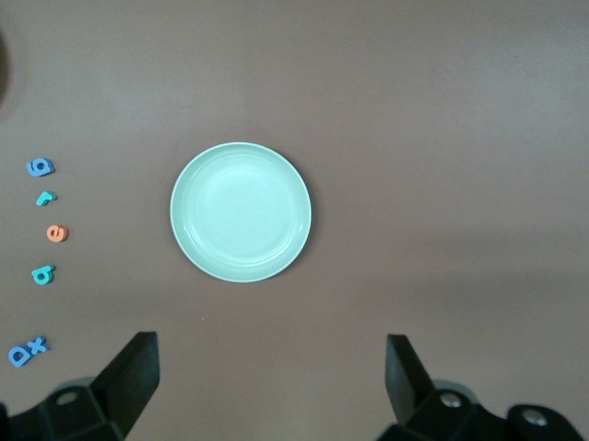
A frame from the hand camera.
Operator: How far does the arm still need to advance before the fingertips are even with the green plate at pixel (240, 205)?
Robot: 0.405 meters
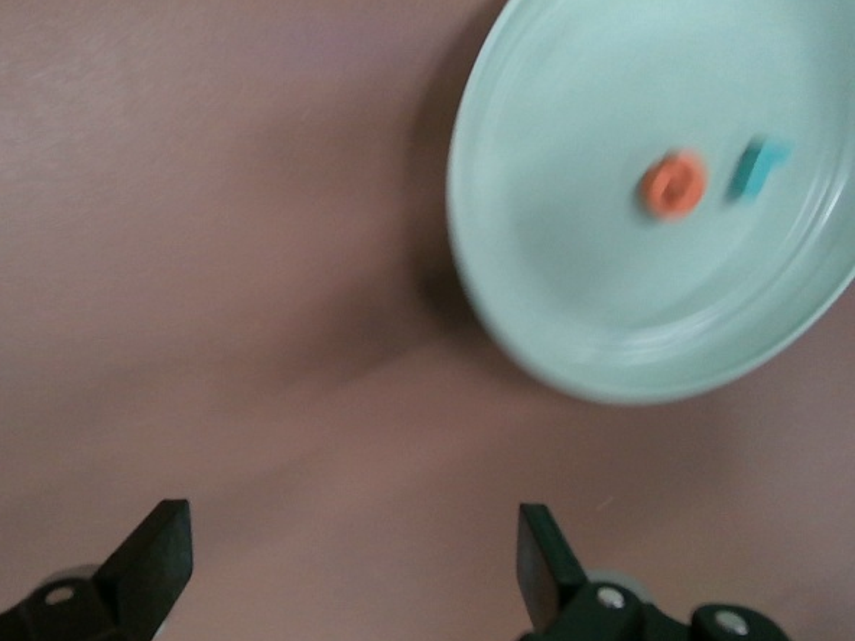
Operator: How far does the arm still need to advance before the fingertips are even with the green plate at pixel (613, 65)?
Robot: 0.073 meters
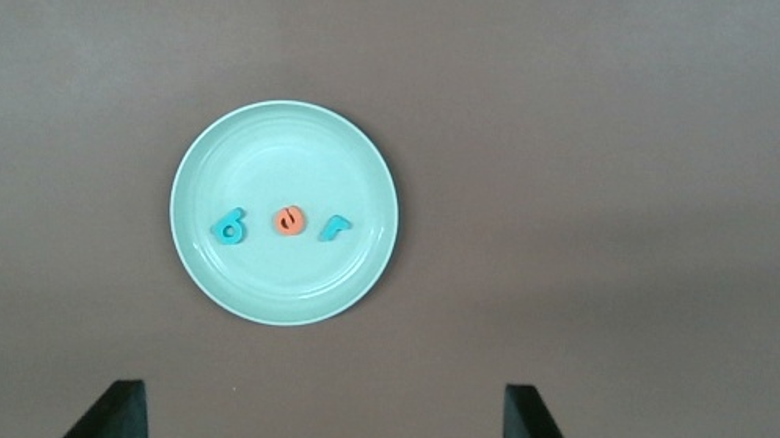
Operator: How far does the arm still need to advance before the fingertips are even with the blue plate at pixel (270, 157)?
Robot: 0.389 meters
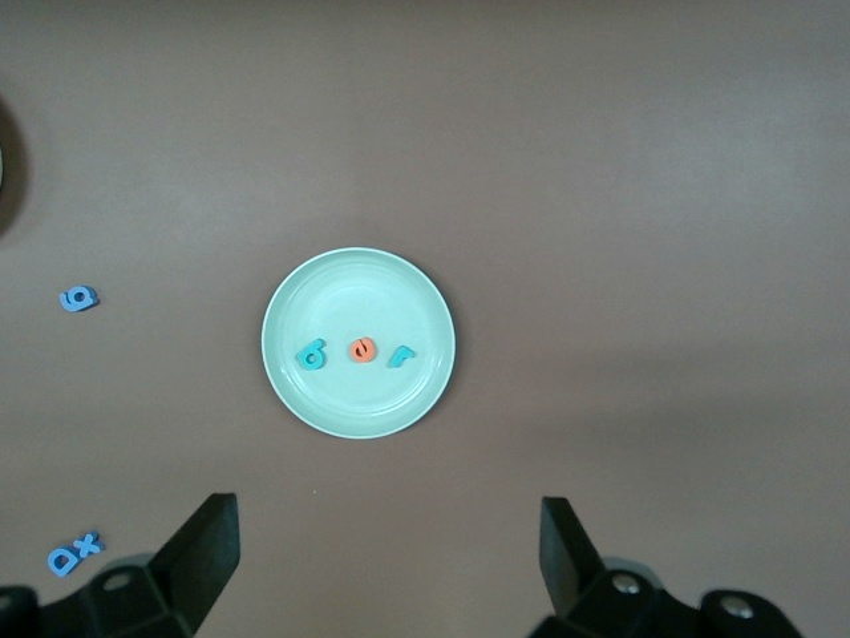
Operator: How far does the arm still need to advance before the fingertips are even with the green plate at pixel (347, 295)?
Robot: 0.388 meters
